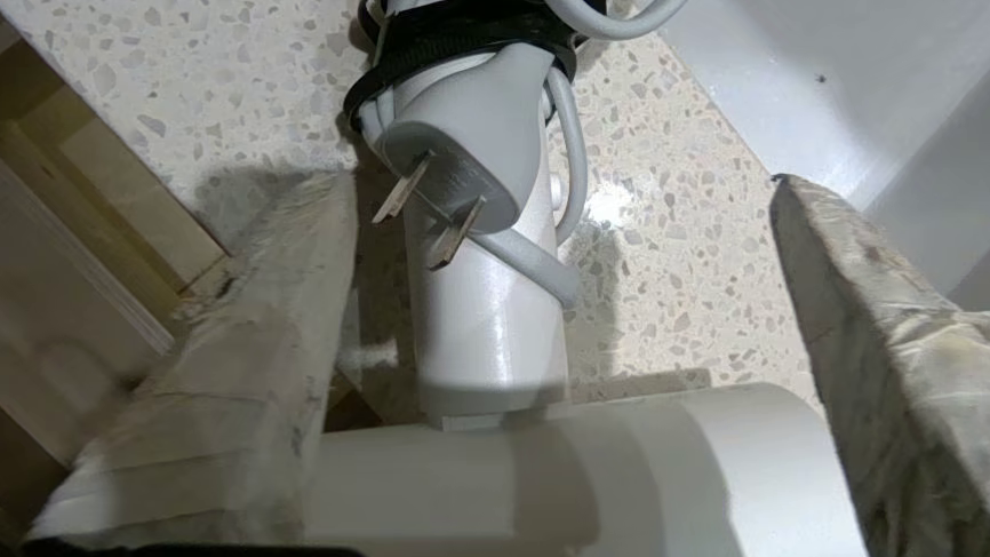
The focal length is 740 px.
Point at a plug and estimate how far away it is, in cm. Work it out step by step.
Pixel: (460, 138)
Opposite edges: (381, 140), (539, 160)
Size in the image = √((539 − 381)² + (160 − 140)²) = 159 px
True size ≈ 3.3 cm
Depth = focal length × true size ÷ size in the image = 740 × 3.3 ÷ 159 = 15.4 cm
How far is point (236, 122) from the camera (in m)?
0.193
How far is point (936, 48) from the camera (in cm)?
41.7
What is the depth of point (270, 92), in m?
0.195
